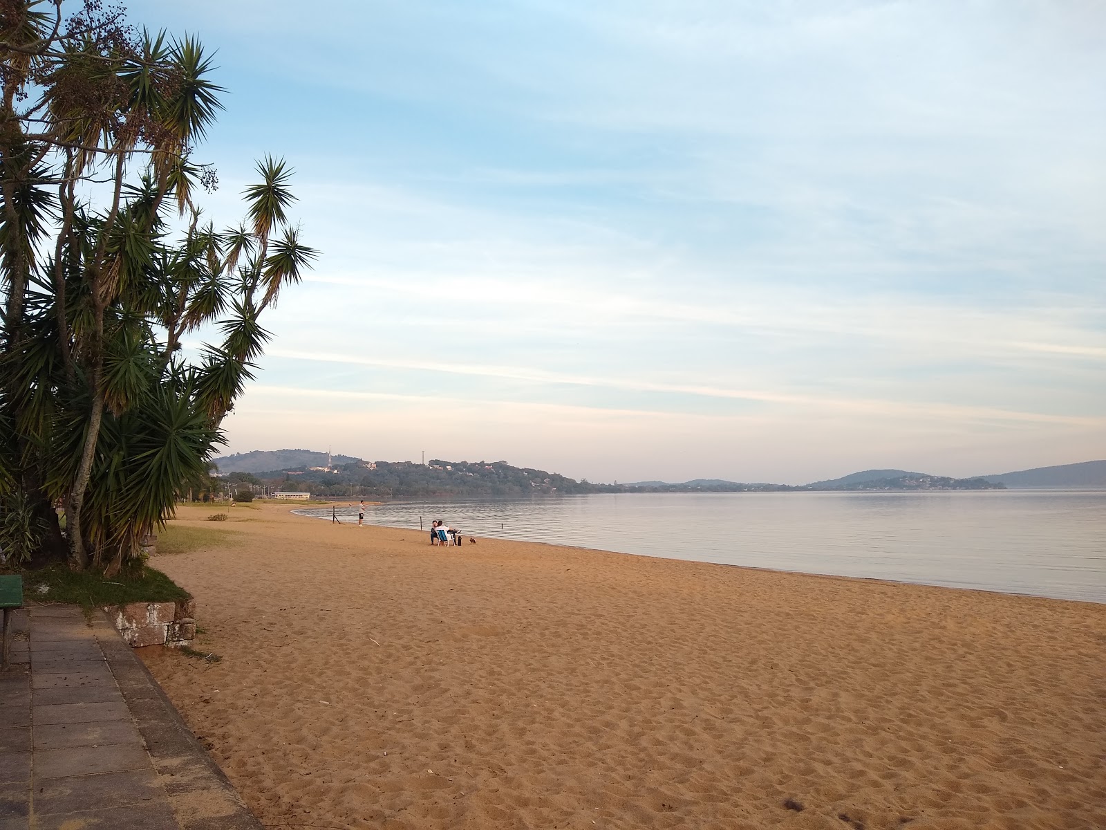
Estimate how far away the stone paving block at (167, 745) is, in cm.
379.7
